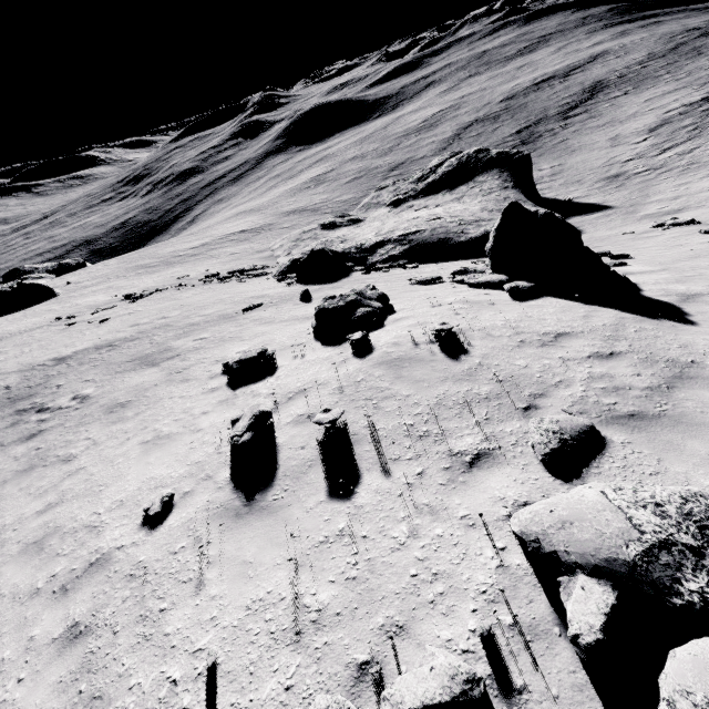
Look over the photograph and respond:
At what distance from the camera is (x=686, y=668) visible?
95.0 inches

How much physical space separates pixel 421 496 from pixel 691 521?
2.64 meters

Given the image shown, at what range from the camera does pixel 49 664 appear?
4.23m

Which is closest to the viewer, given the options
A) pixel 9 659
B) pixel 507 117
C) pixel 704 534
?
pixel 704 534

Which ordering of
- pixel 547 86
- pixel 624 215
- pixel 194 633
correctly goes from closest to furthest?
1. pixel 194 633
2. pixel 624 215
3. pixel 547 86

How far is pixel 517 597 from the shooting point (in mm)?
3254

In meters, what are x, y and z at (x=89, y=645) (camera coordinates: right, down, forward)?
(-3.13, 3.44, 4.19)

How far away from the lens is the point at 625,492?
12.2 feet

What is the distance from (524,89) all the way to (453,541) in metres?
89.0

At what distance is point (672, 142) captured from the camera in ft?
112

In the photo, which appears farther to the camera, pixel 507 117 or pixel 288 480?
pixel 507 117

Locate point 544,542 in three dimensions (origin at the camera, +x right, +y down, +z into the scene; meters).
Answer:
(1.77, 1.75, 3.30)

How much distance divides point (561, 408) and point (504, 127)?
6624 cm

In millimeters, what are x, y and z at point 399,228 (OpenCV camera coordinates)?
(3384, -9482, 26734)

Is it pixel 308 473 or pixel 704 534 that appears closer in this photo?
pixel 704 534

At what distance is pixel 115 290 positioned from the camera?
32.9 metres

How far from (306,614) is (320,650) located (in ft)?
1.33

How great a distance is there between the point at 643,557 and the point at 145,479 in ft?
25.0

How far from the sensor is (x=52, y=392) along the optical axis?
13.6 meters

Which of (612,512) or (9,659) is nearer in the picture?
(612,512)

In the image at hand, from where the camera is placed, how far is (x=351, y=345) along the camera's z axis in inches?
356

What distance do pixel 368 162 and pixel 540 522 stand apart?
77298 mm

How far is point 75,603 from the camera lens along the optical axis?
15.8 ft
